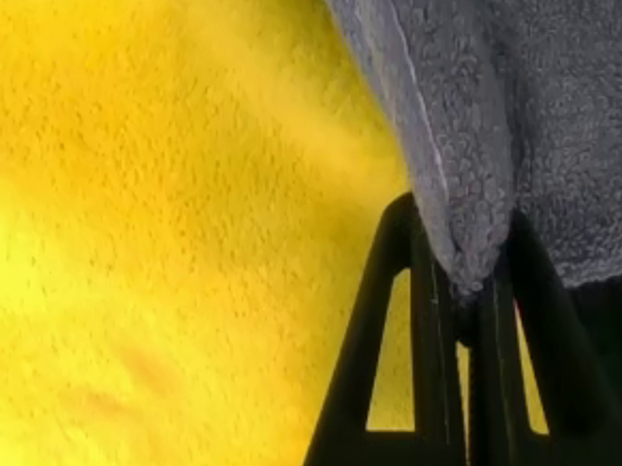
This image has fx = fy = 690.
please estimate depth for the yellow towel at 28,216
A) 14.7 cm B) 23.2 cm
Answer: A) 14.7 cm
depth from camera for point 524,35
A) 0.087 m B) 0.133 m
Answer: B) 0.133 m
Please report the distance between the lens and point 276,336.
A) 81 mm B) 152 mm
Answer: B) 152 mm
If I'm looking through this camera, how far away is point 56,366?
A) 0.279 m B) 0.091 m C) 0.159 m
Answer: C) 0.159 m
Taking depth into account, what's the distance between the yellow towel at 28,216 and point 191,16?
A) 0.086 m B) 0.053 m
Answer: B) 0.053 m
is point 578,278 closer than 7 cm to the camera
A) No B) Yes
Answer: A) No
